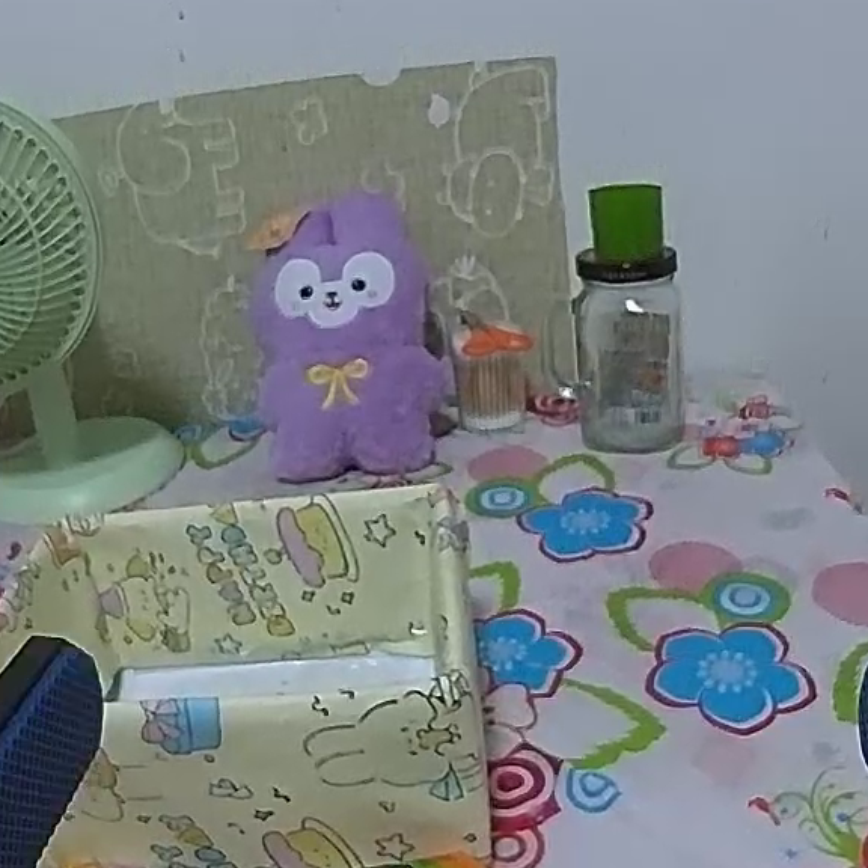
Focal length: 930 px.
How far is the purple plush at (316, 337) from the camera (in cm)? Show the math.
True span ≈ 12.4 cm
Opposite edges: (257, 344), (422, 327)
Span in pixels = √((422 - 257)² + (344 - 327)²) = 166 px
Depth = focal length · true span / span in pixels = 930 · 12.4 / 166 = 69.5 cm
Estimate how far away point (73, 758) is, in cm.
9.7
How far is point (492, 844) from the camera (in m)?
0.314
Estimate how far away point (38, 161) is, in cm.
52.6
